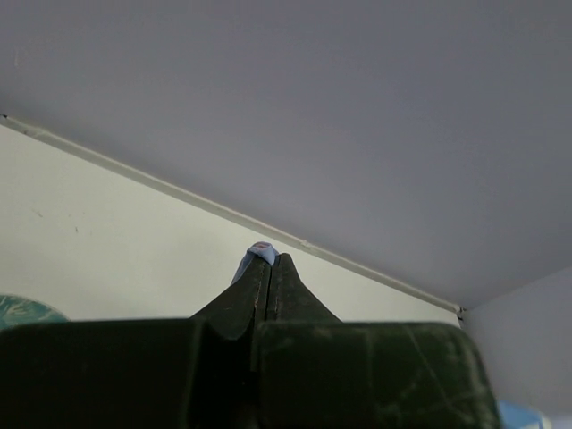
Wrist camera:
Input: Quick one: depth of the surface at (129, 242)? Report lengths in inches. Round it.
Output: 22 inches.
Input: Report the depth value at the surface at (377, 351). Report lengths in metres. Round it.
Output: 0.03 metres.
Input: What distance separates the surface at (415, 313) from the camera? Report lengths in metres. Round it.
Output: 0.86 metres.
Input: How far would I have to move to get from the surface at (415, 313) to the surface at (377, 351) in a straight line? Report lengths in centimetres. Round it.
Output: 91 centimetres.
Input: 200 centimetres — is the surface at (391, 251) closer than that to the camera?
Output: Yes.
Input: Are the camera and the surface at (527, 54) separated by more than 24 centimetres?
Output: Yes.
